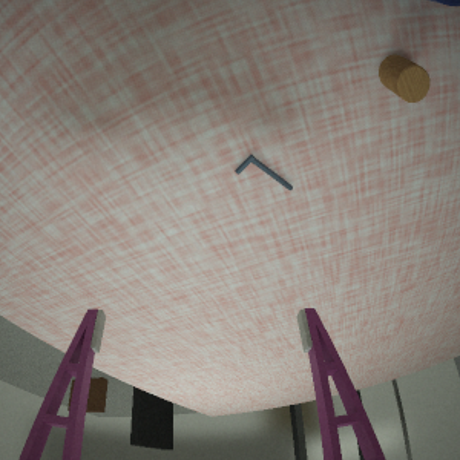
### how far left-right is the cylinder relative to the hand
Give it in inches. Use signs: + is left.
-6

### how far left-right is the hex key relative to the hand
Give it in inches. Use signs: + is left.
-2

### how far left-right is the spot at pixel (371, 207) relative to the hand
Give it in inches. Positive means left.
-7

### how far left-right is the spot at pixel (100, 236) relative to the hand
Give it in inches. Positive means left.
4

